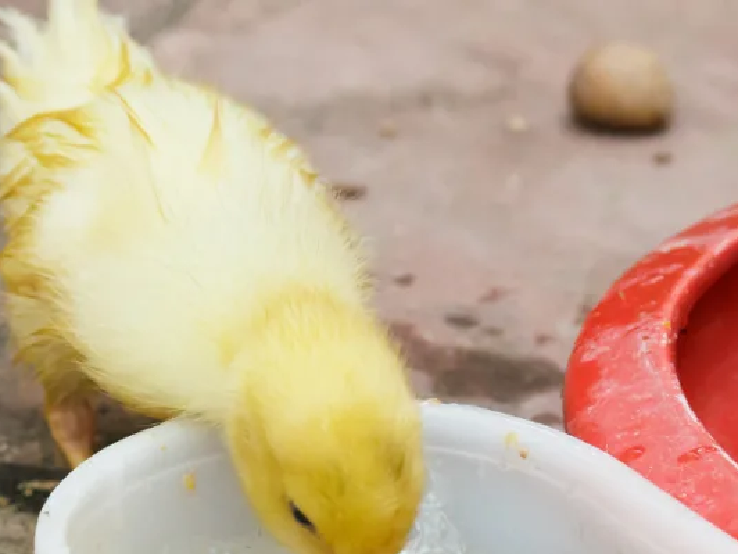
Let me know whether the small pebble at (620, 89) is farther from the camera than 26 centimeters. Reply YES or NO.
YES

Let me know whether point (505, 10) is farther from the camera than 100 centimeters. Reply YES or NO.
NO

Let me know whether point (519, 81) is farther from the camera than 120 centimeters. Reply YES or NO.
NO

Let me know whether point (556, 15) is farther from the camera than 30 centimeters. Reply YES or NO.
YES

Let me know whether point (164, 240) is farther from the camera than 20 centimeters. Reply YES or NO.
YES

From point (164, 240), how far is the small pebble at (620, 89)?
About 8.9 inches

